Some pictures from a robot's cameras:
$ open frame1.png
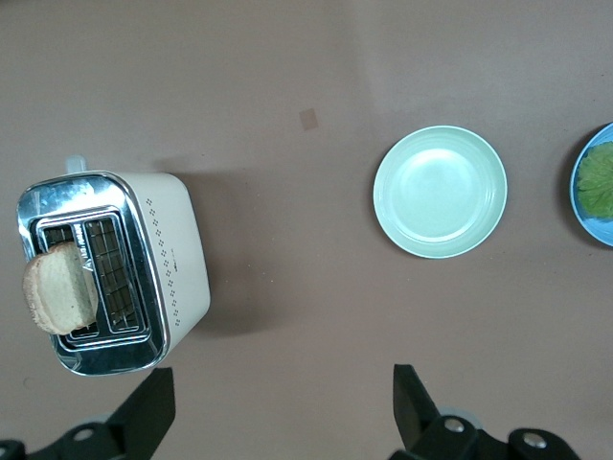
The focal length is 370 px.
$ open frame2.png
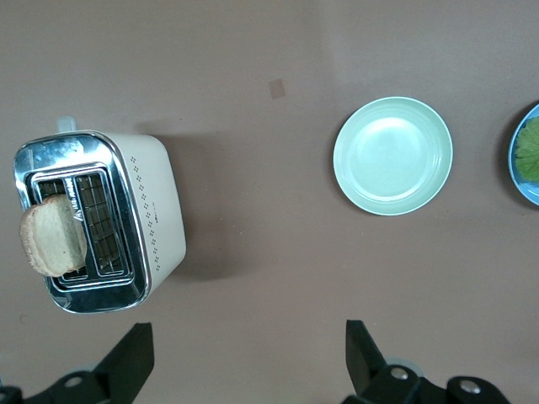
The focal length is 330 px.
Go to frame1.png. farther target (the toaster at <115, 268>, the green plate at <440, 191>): the green plate
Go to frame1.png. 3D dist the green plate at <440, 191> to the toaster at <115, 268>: 47 centimeters
